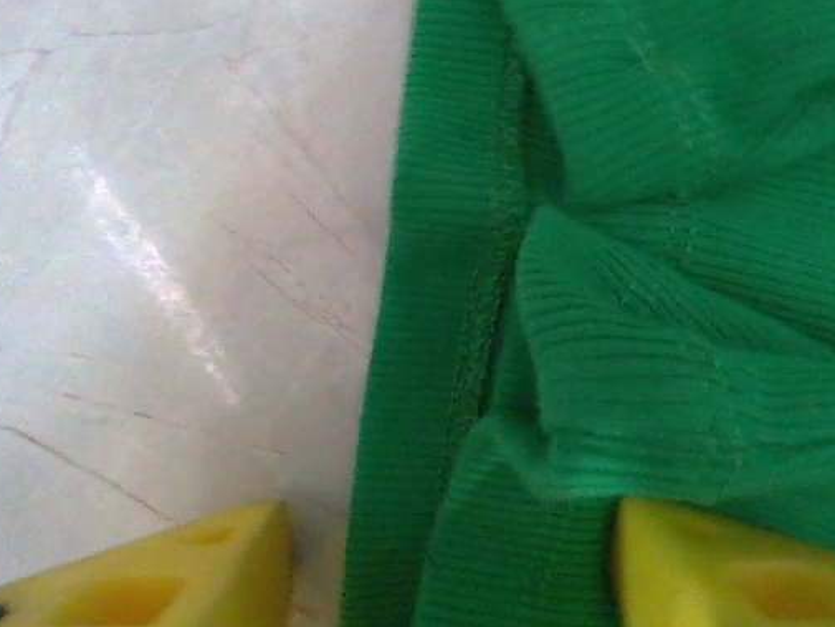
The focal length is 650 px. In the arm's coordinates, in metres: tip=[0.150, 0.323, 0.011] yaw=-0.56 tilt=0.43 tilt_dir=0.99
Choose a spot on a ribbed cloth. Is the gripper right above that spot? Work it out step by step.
Ribbed cloth: pixel (685, 268)
Going straight down, the gripper lands at: (454, 533)
Gap right in the image ≈ 0.031 m
Gap up in the image ≈ 0.037 m
Image right, in the arm's axes = (cos(yaw), sin(yaw)) = (cos(-0.56), sin(-0.56)) = (0.847, -0.531)
Image up, in the arm's axes = (-sin(yaw), cos(yaw)) = (0.531, 0.847)
Move = gap right · image right + gap up · image up = 0.031 · (0.847, -0.531) + 0.037 · (0.531, 0.847) = (0.046, 0.015) m
New position = tip + move = (0.150, 0.323) + (0.046, 0.015) = (0.196, 0.338) m
Distance to move = √(0.046² + 0.015²) = 0.048 m
Lined up (within 0.02 m)? 0.048 ≥ 0.02, so no
